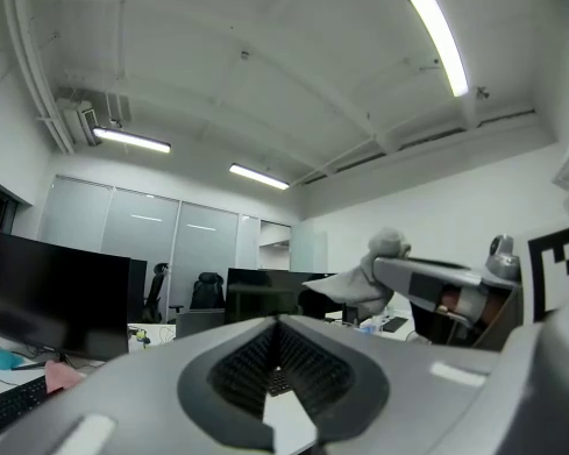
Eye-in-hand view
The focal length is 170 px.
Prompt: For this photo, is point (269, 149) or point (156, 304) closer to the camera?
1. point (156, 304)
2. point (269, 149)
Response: 1

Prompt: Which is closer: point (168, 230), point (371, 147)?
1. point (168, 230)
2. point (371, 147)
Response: 1

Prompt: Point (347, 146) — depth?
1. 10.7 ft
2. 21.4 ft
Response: 1

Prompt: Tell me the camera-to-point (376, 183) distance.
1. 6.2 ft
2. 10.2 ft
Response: 2

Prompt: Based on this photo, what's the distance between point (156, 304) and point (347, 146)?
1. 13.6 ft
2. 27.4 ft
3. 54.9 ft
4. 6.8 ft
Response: 1

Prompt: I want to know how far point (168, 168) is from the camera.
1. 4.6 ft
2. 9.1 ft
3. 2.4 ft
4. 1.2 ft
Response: 2

